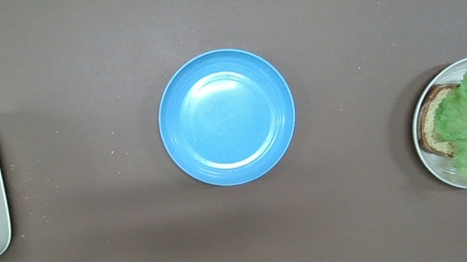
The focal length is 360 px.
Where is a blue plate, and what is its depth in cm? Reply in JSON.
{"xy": [228, 114], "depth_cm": 53.2}
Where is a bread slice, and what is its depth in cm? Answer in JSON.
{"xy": [429, 139], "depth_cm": 52.6}
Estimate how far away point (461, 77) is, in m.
0.526
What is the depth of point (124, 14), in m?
0.520
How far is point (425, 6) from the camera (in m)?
0.521
